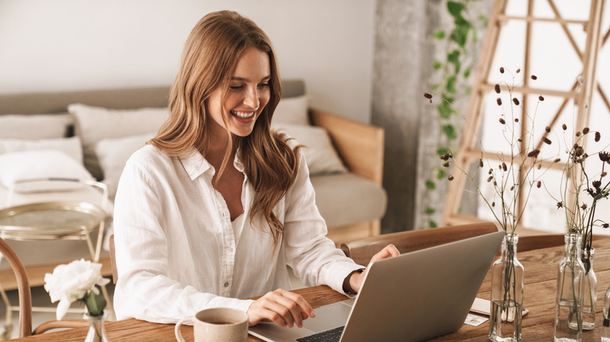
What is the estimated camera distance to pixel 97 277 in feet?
2.75

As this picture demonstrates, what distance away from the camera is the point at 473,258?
107 centimetres

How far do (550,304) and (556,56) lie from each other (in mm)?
2325

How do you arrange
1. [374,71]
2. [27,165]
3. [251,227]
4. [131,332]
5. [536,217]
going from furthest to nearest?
[374,71] → [536,217] → [27,165] → [251,227] → [131,332]

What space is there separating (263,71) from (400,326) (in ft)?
2.24

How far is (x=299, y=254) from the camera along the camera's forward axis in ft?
5.15

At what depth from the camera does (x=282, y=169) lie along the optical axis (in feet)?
5.19

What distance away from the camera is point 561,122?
334 centimetres

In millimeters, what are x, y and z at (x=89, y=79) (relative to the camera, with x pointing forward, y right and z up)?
(3531, -1170, 499)

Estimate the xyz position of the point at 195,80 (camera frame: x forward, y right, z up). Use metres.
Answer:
(1.43, -0.24, 0.20)

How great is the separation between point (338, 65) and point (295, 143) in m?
2.56

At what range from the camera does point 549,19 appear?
9.63 feet

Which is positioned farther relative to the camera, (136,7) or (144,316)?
(136,7)

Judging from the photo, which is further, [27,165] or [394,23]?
[394,23]

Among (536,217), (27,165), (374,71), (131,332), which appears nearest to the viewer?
(131,332)

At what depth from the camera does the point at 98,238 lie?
284 centimetres

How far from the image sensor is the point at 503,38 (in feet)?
11.7

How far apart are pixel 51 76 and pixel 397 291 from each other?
2.95m

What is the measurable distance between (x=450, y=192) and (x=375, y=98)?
1.21 meters

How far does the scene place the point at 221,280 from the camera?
1499 millimetres

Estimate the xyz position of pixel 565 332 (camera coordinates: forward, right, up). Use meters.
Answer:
(1.13, 0.45, -0.28)

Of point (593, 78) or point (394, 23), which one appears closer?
point (593, 78)

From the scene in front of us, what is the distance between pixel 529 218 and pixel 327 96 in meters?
1.47
